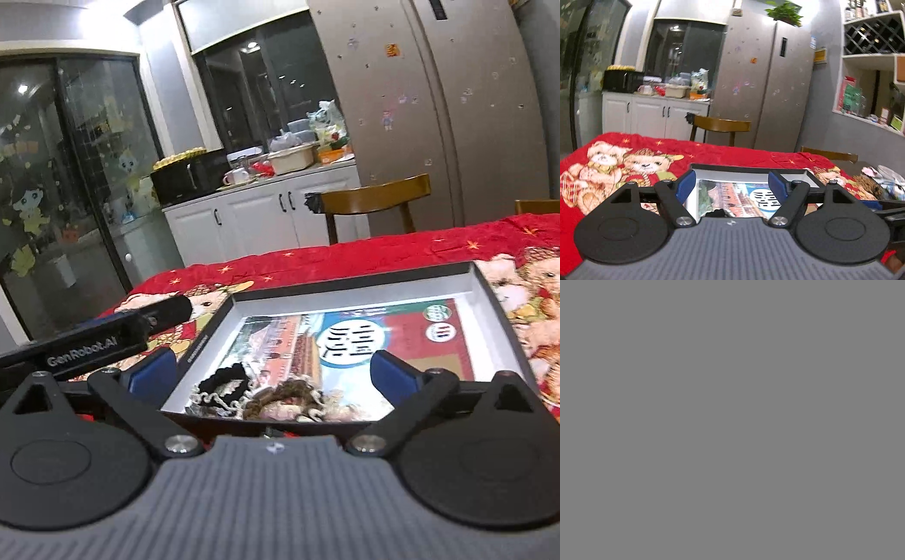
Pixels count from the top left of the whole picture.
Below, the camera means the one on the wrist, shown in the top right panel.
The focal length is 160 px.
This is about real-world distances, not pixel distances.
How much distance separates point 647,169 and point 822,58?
5.712 ft

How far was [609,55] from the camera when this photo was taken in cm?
147.7

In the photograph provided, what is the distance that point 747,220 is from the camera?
0.198 feet

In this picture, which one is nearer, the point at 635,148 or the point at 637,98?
the point at 635,148

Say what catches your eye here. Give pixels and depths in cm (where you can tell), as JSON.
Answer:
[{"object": "box", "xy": [750, 167]}, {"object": "steel fridge", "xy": [765, 86], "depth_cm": 138.8}, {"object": "black scrunchie", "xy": [716, 213], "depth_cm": 24.0}]

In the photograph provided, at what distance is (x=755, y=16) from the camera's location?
1175mm

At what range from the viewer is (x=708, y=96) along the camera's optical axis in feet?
6.034

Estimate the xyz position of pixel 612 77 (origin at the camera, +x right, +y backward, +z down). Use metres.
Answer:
(-1.407, -1.410, -0.683)

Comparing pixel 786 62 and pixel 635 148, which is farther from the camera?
pixel 786 62

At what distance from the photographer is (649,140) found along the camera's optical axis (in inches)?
20.24

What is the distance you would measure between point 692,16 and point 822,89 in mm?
1886

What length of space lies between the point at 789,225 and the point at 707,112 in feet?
5.648

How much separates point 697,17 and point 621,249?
241.1cm

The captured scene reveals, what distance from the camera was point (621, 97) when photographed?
1.493m

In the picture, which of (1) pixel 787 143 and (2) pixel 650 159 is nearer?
(2) pixel 650 159

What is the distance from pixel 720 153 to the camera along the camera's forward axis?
529 mm

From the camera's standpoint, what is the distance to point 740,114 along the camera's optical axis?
1.426 metres

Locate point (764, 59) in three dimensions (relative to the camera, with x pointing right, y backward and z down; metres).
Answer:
(0.284, -1.310, -0.682)
